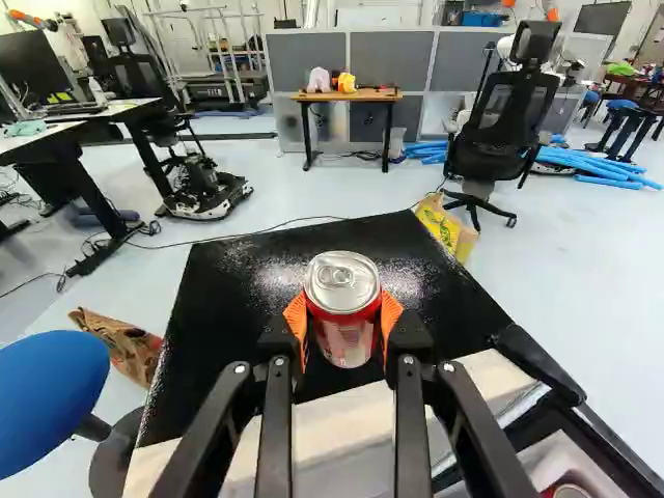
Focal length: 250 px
Prompt: the point at 588,56 or the point at 67,331 nearer to camera
Tell me briefly.
Response: Closer: the point at 67,331

Prompt: quick q: the red can seen at 342,297 under 0.37 m from the cam? Yes or no?
Response: yes

Prompt: Tell me the distance between the camera and the point at 309,142. Tell me briefly.
Response: The camera is 2.70 m from the point at 309,142.

Prompt: How far off is the point at 180,313 from whoever took this picture? Tell me briefly.
Response: About 0.36 m.

Prompt: From where the camera stands, is the point at 385,56 or the point at 403,350 closer? Tell me briefly.
Response: The point at 403,350 is nearer the lens.

